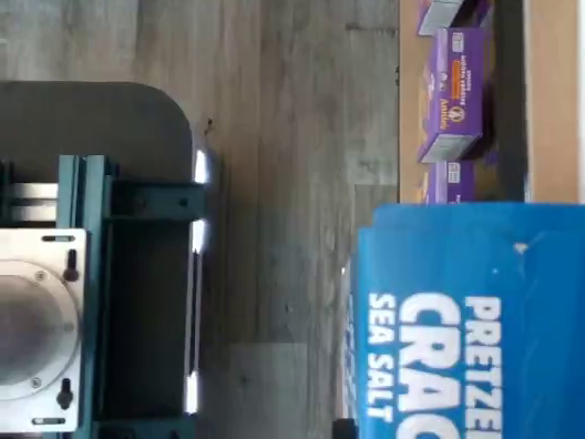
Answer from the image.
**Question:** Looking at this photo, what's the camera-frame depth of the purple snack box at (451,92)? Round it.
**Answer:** The camera is 0.81 m from the purple snack box at (451,92).

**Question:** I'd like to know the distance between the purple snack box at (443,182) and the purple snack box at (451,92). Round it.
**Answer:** That's roughly 0.11 m.

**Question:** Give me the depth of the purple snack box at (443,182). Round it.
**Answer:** Somewhere near 0.80 m.

